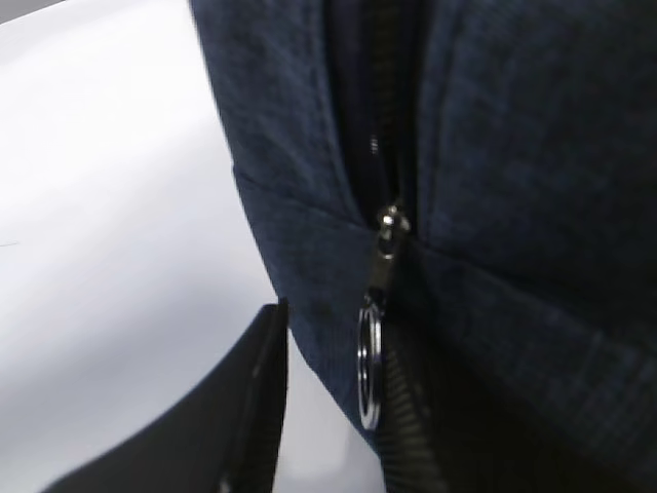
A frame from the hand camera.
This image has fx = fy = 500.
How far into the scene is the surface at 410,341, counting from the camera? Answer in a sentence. Its depth is about 3.8 in.
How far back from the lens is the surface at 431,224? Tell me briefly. About 3.4 in from the camera.
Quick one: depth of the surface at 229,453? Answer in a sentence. I'd estimate 2.5 in.
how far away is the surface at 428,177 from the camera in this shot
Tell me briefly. 3.1 in or so.
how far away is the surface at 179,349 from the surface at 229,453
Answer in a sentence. They're about 5.8 in apart.
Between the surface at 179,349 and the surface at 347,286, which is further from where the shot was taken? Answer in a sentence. The surface at 179,349 sits farther back.
